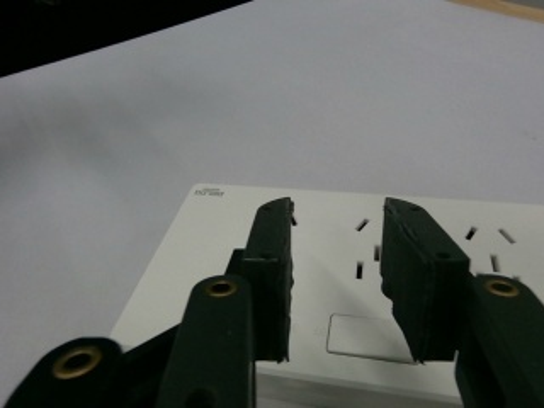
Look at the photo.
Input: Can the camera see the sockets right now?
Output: yes
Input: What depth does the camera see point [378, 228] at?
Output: approx. 15.1 centimetres
